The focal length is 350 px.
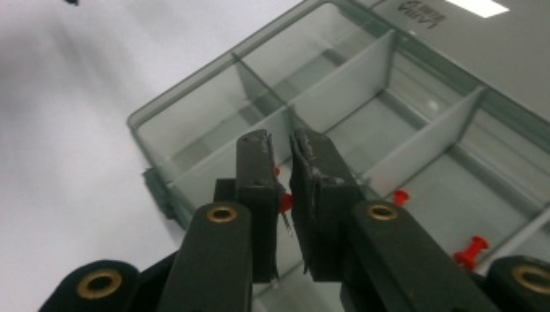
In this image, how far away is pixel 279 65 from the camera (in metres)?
0.21

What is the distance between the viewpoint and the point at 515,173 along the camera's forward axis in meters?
0.17

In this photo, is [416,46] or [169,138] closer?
[416,46]

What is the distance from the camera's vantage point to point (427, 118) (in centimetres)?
19.0

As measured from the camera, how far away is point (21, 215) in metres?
0.20

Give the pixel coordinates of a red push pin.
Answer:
[285, 202]

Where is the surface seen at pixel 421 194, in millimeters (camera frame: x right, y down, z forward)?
(69, 19, 170)

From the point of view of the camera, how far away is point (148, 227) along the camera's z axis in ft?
0.61

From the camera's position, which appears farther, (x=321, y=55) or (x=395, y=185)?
(x=321, y=55)

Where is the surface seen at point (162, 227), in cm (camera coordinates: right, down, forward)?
(-6.0, 3.8, 18.4)

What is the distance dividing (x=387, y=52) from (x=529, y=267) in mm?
137

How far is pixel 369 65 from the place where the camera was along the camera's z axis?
17.6cm

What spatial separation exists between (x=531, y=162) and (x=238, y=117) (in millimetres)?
149

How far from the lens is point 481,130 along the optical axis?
18.1 cm

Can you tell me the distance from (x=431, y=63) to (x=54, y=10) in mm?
320

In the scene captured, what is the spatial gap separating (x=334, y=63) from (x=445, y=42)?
0.07 meters

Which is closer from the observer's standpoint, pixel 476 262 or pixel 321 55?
pixel 476 262

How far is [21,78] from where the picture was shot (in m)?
0.27
